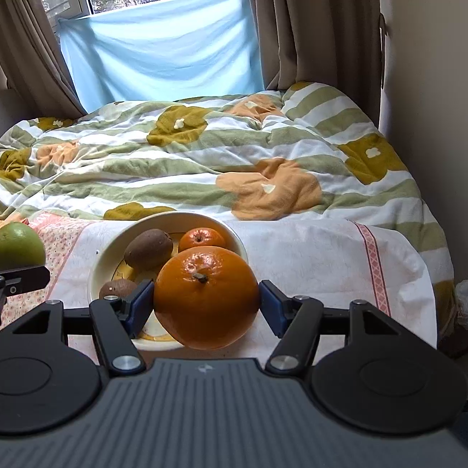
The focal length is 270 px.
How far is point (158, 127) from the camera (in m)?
0.995
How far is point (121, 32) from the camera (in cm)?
117.8
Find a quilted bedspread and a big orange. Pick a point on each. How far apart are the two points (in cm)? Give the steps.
Quilted bedspread: at (301, 153), depth ≈ 72.7 cm
Big orange: at (205, 289), depth ≈ 11.5 cm
Gap in the image plane ≈ 36.1 cm
Depth gap = 72.7 - 11.5 = 61.2 cm
Total distance = √(gap in the image plane² + depth gap²) = √(36.1² + 61.2²) = 71.1 cm
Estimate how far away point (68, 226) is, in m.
0.453
